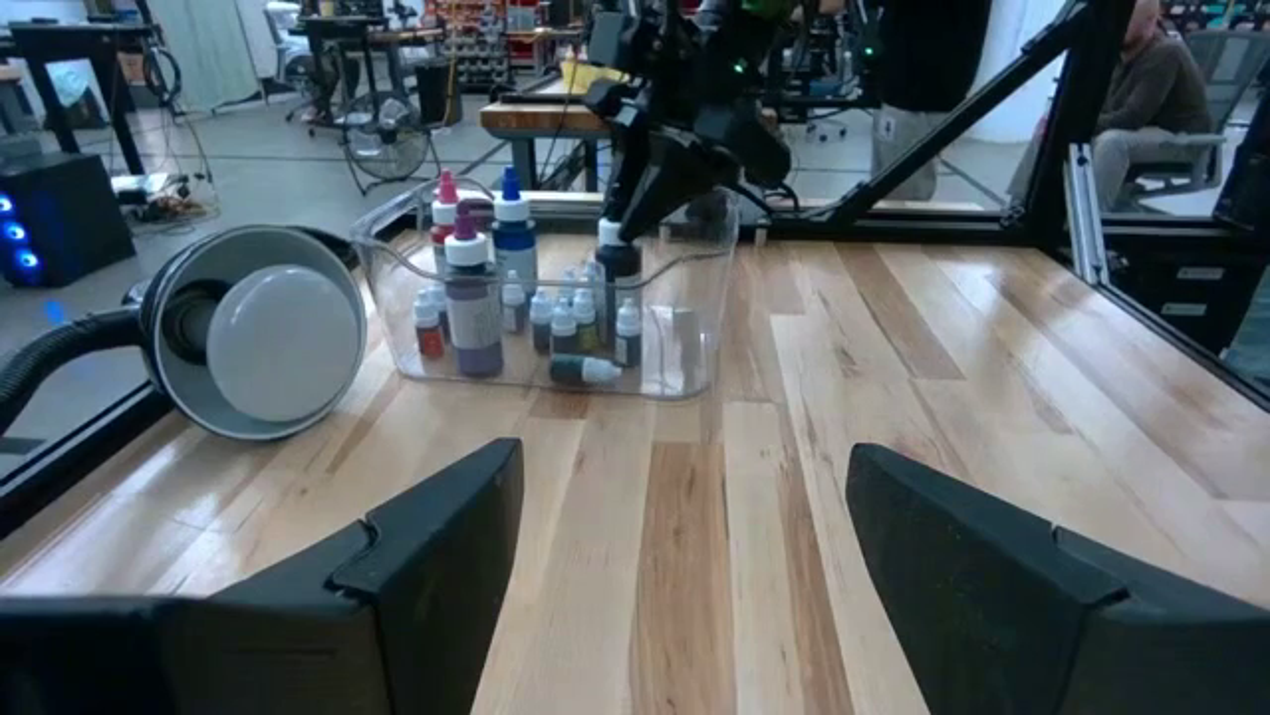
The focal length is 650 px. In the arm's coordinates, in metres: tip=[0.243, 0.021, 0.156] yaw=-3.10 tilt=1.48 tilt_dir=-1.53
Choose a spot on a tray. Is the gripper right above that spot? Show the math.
Tray: at (683, 358)
Where the gripper would land: below the picture
Error right in the picture ≈ 0.015 m
Error up in the picture ≈ 0.297 m
Picture right, in the arm's axes = (cos(yaw), sin(yaw)) = (cos(-3.10), sin(-3.10)) = (-0.999, -0.042)
Picture up, in the arm's axes = (-sin(yaw), cos(yaw)) = (0.042, -0.999)
Move = error right * picture right + error up * picture up = 0.015 * (-0.999, -0.042) + 0.297 * (0.042, -0.999) = (-0.003, -0.297) m
Goal = tip + move = (0.243, 0.021) + (-0.003, -0.297) = (0.240, -0.276) m
Length of the move = sqrt((-0.003)^2 + (-0.297)^2) = 0.297 m
Lined up (within 0.02 m)? 0.297 >= 0.02, so no
